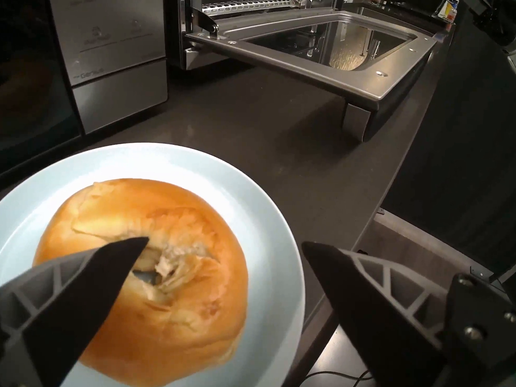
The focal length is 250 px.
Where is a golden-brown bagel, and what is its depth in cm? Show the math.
Pixel: (181, 220)
Edges: (100, 182), (194, 373)
Size in the image = sqrt((194 - 100)**2 + (373 - 182)**2) = 213 px
Actual size ~ 9.0 cm
Distance from the camera = focal length * actual size / size in the image = 250 * 9.0 / 213 = 10.6 cm
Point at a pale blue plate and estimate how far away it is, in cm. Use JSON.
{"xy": [271, 229], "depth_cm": 15.4}
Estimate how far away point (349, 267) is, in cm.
8.0
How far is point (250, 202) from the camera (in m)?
0.166
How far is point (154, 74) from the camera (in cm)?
21.5
